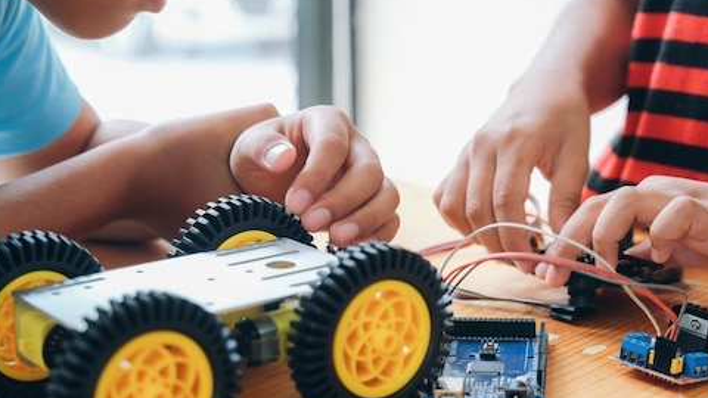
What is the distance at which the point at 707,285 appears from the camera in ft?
2.64

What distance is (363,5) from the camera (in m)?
2.14

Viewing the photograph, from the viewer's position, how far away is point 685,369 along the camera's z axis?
595 millimetres

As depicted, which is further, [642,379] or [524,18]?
[524,18]

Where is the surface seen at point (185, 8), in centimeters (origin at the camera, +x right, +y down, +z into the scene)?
(-35, -40, 202)

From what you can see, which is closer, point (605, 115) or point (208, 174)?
point (208, 174)

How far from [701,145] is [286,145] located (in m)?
0.45

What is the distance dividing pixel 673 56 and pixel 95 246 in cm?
61

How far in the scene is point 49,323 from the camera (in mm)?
486

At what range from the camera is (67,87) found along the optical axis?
3.57 ft

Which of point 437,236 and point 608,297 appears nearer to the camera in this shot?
point 608,297

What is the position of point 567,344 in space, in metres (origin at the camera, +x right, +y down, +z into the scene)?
(0.14, 0.10, 0.66)

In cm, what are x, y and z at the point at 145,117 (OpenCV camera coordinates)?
(-44, -17, 201)

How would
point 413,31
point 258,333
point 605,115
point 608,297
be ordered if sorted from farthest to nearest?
point 413,31
point 605,115
point 608,297
point 258,333

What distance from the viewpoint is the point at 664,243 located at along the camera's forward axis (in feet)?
2.23

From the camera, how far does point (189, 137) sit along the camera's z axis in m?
0.88

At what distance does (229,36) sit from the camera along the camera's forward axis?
211 cm

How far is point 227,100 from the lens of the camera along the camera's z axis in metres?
2.19

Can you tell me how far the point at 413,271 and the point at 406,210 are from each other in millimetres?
563

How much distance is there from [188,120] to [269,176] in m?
0.11

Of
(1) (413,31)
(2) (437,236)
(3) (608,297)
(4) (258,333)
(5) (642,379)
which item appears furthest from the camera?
(1) (413,31)

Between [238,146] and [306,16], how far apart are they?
1.26 m

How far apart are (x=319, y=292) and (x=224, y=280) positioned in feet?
0.19
